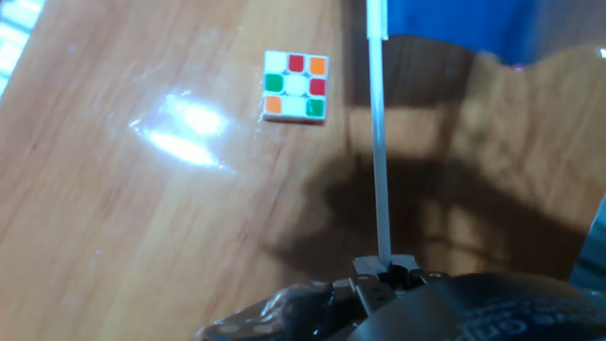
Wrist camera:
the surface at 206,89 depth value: 0.42 m
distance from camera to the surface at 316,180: 0.44 m
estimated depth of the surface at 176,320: 0.42 m
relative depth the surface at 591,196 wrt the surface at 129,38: 0.08 m
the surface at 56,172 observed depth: 0.40 m
